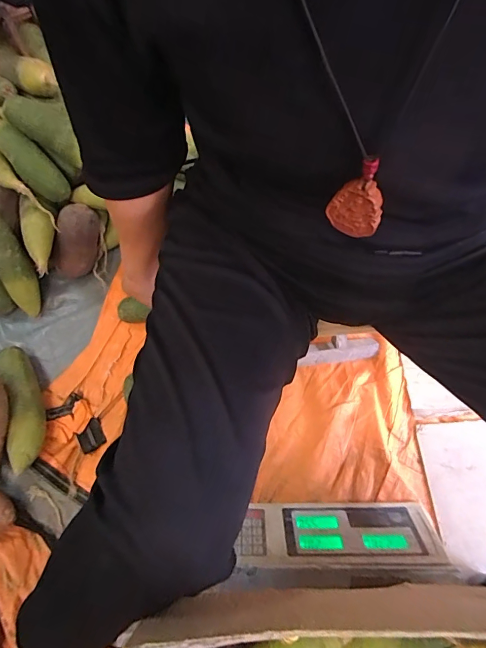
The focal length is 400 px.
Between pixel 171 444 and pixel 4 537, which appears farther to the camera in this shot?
pixel 4 537

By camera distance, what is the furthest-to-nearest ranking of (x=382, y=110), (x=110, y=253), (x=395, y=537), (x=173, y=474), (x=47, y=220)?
(x=110, y=253), (x=47, y=220), (x=395, y=537), (x=173, y=474), (x=382, y=110)

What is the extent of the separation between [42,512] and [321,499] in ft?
1.361

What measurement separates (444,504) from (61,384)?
0.636m

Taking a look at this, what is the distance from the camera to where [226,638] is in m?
0.251

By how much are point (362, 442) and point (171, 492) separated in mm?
452

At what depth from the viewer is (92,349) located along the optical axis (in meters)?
0.703

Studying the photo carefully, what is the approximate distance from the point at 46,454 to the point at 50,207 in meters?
0.409

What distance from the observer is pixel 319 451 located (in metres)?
0.629

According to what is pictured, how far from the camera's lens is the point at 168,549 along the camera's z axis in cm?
25.4

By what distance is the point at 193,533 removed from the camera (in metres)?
0.262

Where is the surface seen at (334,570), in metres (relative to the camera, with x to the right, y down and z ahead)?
(0.107, 0.289, 0.487)

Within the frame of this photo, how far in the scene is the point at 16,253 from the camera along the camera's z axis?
67.3cm

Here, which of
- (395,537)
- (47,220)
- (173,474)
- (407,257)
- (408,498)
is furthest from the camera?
(47,220)

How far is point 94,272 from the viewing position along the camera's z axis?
2.467 ft

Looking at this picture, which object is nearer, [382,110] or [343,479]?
[382,110]

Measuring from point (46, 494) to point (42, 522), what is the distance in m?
0.037

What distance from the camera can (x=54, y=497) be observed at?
0.612 metres

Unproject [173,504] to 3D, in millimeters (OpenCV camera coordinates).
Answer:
(-45, 114, 261)

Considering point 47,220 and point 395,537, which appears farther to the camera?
point 47,220

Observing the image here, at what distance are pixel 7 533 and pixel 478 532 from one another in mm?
677

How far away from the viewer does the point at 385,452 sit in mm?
628

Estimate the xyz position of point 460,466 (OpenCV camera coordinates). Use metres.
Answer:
(0.341, 0.221, 0.641)
